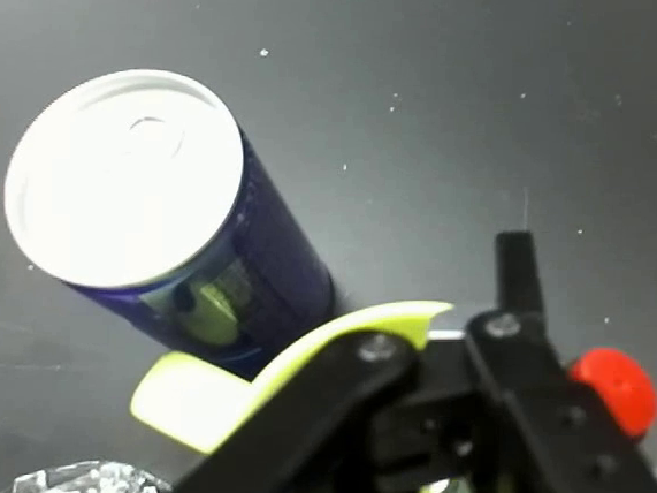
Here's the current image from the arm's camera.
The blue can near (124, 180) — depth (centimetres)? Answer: 19.1 centimetres.
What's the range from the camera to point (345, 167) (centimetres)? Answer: 29.7 centimetres.
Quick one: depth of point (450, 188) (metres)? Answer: 0.287 metres.
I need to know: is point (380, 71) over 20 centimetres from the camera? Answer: Yes.
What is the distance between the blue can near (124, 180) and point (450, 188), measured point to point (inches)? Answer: 5.0 inches.
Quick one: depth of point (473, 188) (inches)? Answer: 11.2 inches.
